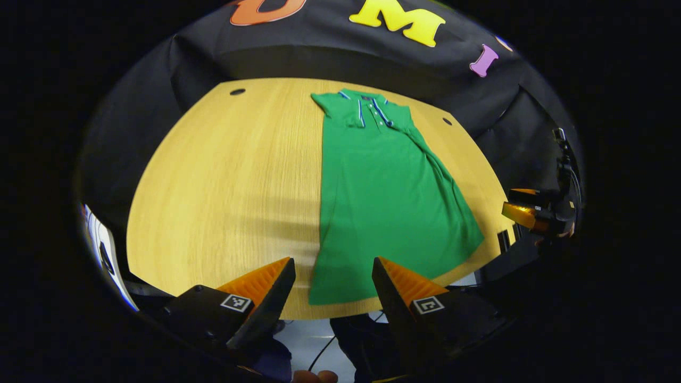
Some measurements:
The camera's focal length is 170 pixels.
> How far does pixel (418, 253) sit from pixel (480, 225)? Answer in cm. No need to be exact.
roughly 22 cm
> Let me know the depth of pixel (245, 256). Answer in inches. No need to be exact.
That's 7 in.
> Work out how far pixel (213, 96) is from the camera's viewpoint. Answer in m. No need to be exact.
I'd say 0.35 m.
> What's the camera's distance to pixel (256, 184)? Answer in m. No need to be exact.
Pixel (256, 184) sits about 0.24 m away.
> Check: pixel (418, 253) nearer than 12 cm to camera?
no
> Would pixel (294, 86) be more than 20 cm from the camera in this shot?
yes
